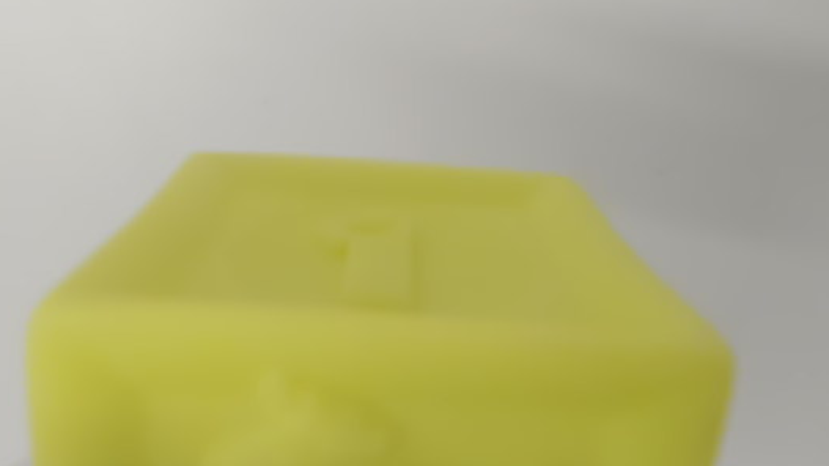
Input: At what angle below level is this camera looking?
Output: 71 deg
